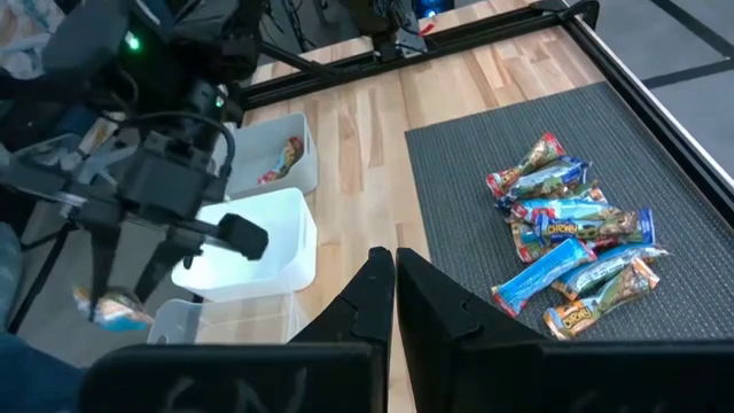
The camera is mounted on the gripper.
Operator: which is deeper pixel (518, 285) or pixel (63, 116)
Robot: Pixel (63, 116).
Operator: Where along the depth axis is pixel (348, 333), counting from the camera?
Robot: 2.4 in.
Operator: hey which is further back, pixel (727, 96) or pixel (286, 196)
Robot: Pixel (727, 96).
